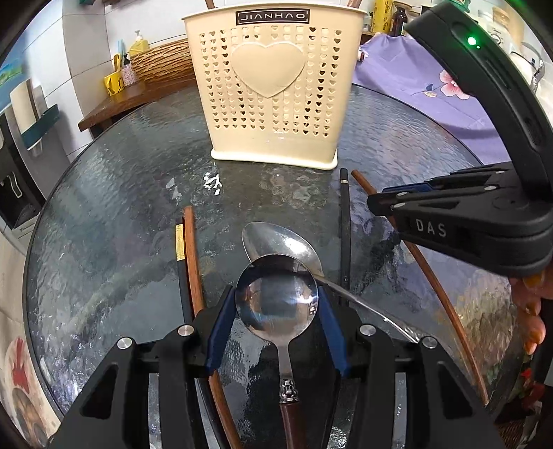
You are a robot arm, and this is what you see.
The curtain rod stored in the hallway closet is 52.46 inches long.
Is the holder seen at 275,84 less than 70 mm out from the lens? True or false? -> false
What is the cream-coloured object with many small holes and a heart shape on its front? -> It is a perforated utensil holder.
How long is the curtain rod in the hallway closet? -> 52.46 inches
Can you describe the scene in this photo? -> A dark, round tabletop holds metal spoons and several black and brown chopsticks, with a cream perforated container standing at the back. A black gripper reaches in from the bottom edge, and a black handheld device with a green light is held at the right. Tiled walls and other household items are visible in the background.
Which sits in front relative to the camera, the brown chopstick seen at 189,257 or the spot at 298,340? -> For the brown chopstick seen at 189,257 versus the spot at 298,340, closer to the camera is the spot at 298,340.
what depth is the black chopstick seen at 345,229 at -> The black chopstick seen at 345,229 lies at roughly 160 mm from the camera.
